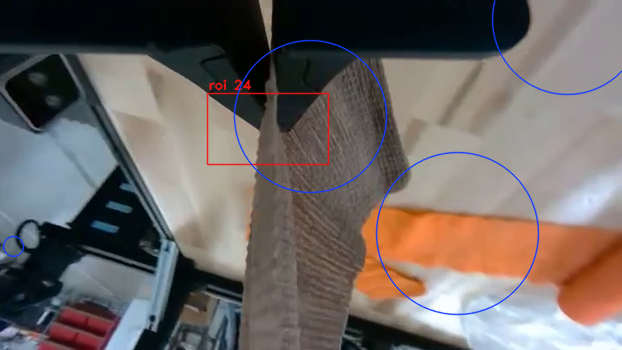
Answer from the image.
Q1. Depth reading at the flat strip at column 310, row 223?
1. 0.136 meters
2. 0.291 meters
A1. 1.

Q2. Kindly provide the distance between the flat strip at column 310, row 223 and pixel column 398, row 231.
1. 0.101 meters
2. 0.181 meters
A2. 2.

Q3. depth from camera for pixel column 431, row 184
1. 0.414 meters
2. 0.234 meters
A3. 2.

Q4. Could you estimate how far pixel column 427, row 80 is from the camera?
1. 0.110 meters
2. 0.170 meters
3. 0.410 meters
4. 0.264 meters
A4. 2.

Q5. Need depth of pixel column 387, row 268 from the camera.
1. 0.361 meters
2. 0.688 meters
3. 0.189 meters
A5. 1.

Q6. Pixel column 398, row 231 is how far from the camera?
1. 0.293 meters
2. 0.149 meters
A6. 1.

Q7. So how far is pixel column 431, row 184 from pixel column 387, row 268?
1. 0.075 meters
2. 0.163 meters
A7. 2.

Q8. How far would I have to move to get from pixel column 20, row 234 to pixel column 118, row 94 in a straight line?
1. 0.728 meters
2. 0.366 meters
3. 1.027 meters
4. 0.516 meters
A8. 4.

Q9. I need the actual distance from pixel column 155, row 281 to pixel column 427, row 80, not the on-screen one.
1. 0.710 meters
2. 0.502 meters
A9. 2.

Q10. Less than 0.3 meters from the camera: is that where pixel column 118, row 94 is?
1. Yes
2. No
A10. 1.

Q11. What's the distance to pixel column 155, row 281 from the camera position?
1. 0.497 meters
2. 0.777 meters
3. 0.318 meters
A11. 1.

